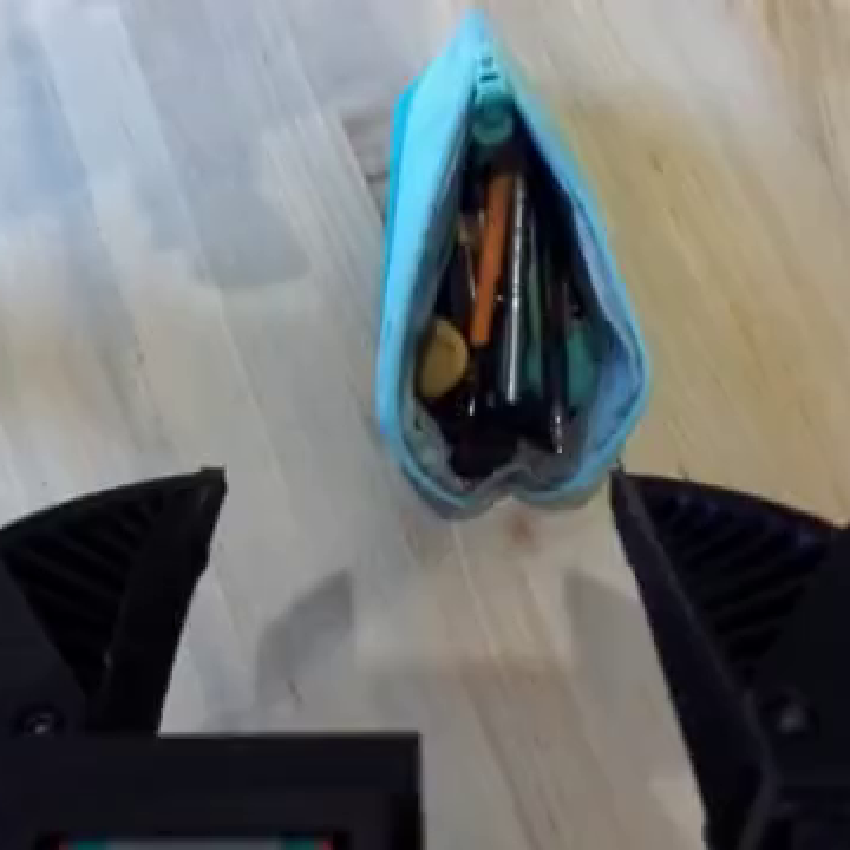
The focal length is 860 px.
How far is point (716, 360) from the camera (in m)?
0.428
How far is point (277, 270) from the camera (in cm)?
44.2
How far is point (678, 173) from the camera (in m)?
0.450
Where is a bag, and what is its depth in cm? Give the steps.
Pixel: (471, 83)
Edge pixels: (513, 64), (513, 494)
Apparent span = 494 - 64 = 430 px
Real span ≈ 18.3 cm
Depth = focal length × real span / apparent span = 860 × 18.3 / 430 = 36.6 cm
